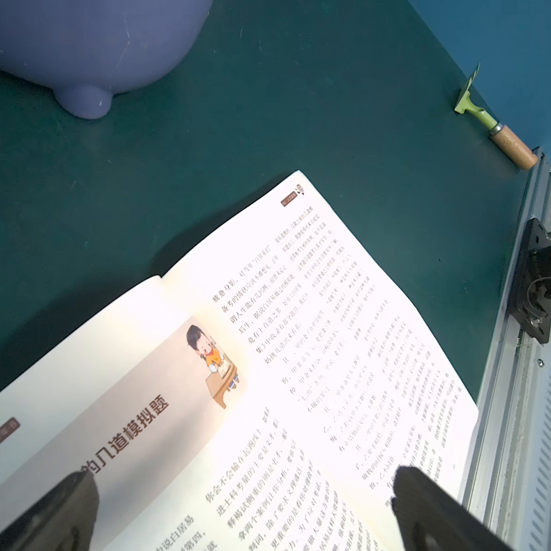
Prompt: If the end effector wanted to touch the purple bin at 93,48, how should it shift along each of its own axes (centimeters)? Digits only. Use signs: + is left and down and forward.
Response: [8.1, -11.9, 13.6]

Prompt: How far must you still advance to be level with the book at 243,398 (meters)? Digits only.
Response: 0.070

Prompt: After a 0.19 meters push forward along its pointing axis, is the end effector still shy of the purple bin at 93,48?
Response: No.

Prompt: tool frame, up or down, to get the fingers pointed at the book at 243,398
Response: down

